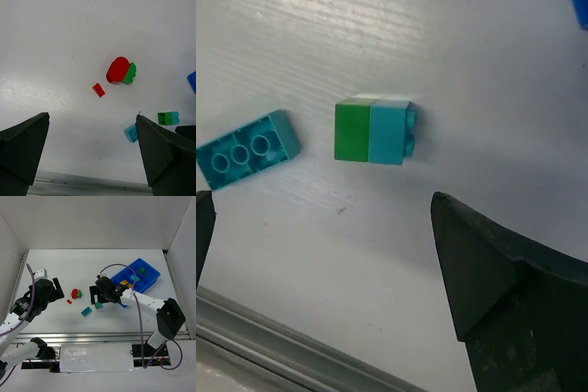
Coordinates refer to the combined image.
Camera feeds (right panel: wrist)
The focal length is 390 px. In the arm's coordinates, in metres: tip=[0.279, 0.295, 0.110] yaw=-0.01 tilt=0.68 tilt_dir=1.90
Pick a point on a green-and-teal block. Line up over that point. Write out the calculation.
Green-and-teal block: at (373, 130)
Where the gripper would land: (359, 158)
Gap right in the picture: about 0.007 m
Gap up in the picture: about 0.016 m
Picture right, in the arm's axes = (cos(yaw), sin(yaw)) = (cos(-0.01), sin(-0.01)) = (1.000, -0.010)
Picture up, in the arm's axes = (-sin(yaw), cos(yaw)) = (0.010, 1.000)
Move = gap right * picture right + gap up * picture up = 0.007 * (1.000, -0.010) + 0.016 * (0.010, 1.000) = (0.007, 0.016) m
Goal = tip + move = (0.279, 0.295) + (0.007, 0.016) = (0.286, 0.311) m
Distance to move = sqrt(0.007^2 + 0.016^2) = 0.017 m
Lined up before moving (within 0.02 m)? 0.017 < 0.02, so yes
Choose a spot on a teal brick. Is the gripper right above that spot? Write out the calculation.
Teal brick: at (247, 150)
Where the gripper would land: (359, 158)
Gap right in the picture: about -0.074 m
Gap up in the picture: about -0.002 m
Picture right, in the arm's axes = (cos(yaw), sin(yaw)) = (cos(-0.01), sin(-0.01)) = (1.000, -0.010)
Picture up, in the arm's axes = (-sin(yaw), cos(yaw)) = (0.010, 1.000)
Move = gap right * picture right + gap up * picture up = -0.074 * (1.000, -0.010) + (-0.002) * (0.010, 1.000) = (-0.074, -0.001) m
Goal = tip + move = (0.279, 0.295) + (-0.074, -0.001) = (0.205, 0.294) m
Distance to move = sqrt((-0.074)^2 + (-0.001)^2) = 0.074 m
Lined up (within 0.02 m)? 0.074 >= 0.02, so no
